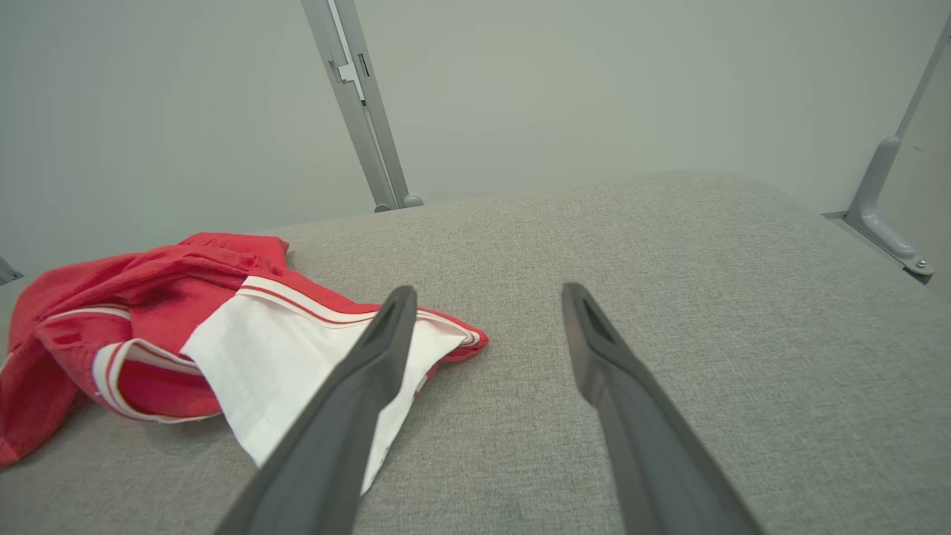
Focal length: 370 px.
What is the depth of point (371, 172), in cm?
71.5
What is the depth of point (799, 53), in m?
0.58
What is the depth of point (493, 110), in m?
0.65
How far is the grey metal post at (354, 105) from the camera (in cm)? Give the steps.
Physical size ≈ 7.4 cm
Edges: (340, 110), (380, 96)
Apparent size = sqrt((380 - 340)^2 + (110 - 96)^2) = 42 px
Depth = focal length * physical size / apparent size = 370 * 7.4 / 42 = 65.2 cm
